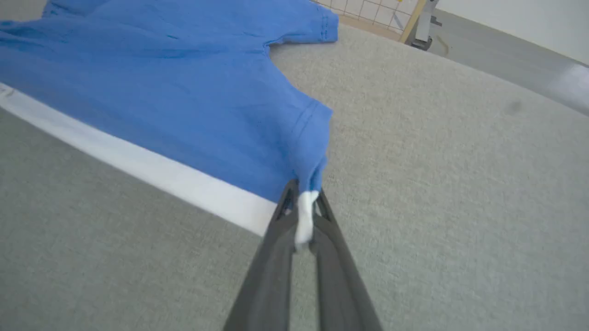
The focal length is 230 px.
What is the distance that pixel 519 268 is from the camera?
0.570 feet

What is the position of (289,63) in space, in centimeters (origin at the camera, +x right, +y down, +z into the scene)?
(-0.6, -10.9, 24.6)

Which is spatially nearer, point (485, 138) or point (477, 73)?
point (485, 138)

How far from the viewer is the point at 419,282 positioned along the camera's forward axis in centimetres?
16.4

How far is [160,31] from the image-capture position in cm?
22.7

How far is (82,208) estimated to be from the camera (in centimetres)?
17.6

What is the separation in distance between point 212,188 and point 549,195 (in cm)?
30.5

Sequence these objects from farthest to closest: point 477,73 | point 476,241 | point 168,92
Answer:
1. point 477,73
2. point 168,92
3. point 476,241

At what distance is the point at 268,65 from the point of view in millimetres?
221

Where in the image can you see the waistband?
[161, 172]

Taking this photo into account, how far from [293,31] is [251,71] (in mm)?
81

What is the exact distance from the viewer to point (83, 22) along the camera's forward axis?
0.222 metres

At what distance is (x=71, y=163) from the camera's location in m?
0.188

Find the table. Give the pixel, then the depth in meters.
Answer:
(437,184), 0.197 meters

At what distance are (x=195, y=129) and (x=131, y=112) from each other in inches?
2.33

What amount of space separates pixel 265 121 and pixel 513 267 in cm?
23.1

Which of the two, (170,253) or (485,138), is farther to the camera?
(485,138)

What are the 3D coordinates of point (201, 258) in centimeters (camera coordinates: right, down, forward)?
(-6.8, 6.9, 16.7)

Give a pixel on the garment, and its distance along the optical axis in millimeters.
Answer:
(184, 92), 208 millimeters

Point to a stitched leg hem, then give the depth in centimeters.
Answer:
[324,27], 26.0 centimeters

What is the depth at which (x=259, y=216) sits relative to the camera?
0.573 feet
